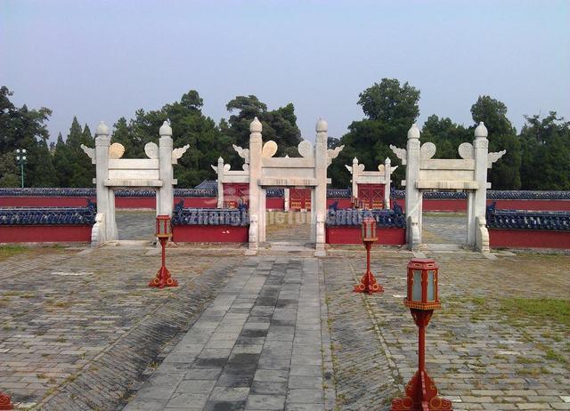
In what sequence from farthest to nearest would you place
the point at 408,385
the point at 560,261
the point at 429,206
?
the point at 429,206 > the point at 560,261 > the point at 408,385

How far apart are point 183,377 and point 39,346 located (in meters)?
2.12

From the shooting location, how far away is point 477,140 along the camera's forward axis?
1600 centimetres

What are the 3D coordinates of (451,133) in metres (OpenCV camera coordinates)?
(12.79, -5.52, 42.19)

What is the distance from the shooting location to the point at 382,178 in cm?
2984

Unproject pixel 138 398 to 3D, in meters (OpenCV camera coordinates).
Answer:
(-1.46, 1.92, 5.45)

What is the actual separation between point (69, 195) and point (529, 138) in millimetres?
35180

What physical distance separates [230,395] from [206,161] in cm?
3571

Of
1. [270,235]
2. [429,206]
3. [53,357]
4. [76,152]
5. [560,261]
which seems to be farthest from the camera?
[76,152]

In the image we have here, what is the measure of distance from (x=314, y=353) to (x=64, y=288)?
18.8 feet

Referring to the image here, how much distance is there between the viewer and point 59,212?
17031 millimetres

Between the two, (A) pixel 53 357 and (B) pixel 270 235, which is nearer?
(A) pixel 53 357

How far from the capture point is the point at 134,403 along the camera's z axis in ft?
17.4

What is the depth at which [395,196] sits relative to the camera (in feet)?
103

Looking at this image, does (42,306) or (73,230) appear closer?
(42,306)

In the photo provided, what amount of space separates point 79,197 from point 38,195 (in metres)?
2.25

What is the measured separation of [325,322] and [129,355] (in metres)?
2.97

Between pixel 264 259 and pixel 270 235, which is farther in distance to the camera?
pixel 270 235

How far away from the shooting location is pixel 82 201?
103ft

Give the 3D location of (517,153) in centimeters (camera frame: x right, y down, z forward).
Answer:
(1553, -347, 3653)

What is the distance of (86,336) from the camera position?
723 centimetres

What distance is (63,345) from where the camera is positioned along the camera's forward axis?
6844 mm

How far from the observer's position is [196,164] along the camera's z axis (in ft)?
130
